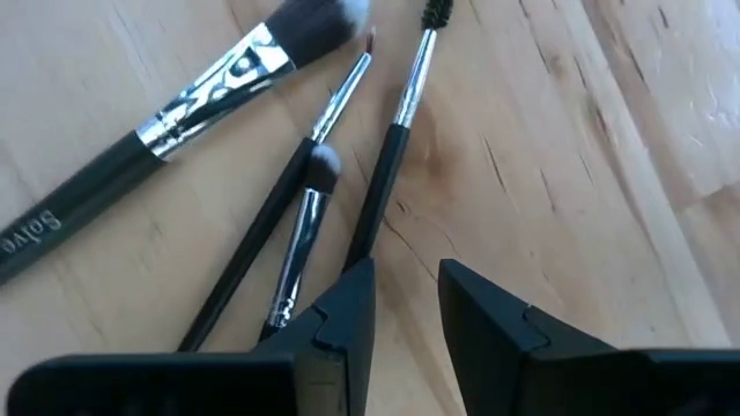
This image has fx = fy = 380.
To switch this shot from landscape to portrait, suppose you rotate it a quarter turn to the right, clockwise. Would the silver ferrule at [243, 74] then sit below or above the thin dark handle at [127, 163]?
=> below
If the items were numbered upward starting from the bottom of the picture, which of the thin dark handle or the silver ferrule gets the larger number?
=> the silver ferrule
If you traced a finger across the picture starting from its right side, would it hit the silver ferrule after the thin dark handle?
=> no
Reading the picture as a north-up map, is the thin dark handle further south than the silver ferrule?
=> yes
